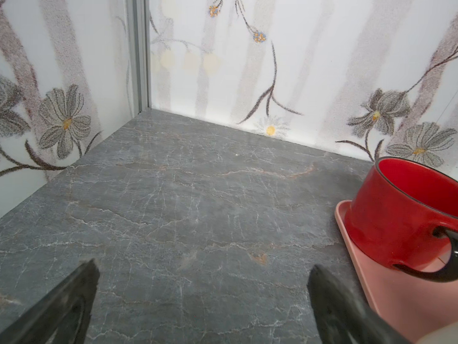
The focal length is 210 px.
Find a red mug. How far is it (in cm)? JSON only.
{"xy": [413, 212], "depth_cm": 19.0}
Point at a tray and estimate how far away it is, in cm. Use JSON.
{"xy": [417, 305], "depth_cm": 20.1}
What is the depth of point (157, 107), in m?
0.538
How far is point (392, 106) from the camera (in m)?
0.405
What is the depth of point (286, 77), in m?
0.432
